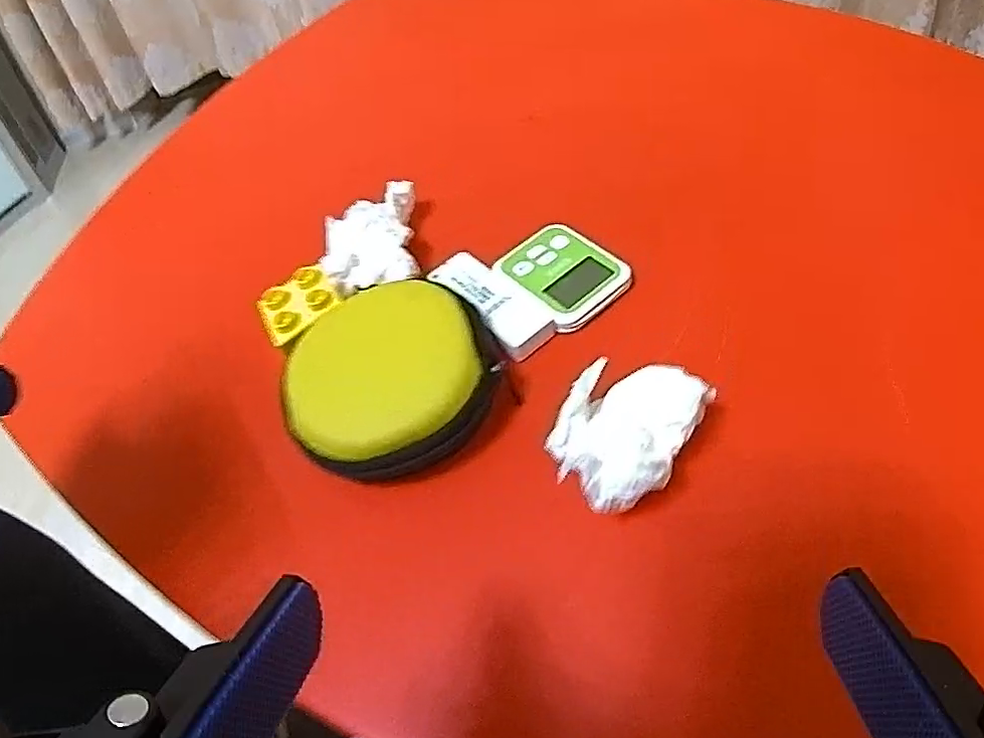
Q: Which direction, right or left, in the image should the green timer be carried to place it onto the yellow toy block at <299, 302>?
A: left
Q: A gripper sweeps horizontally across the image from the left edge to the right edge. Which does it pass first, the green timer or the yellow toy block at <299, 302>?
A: the yellow toy block
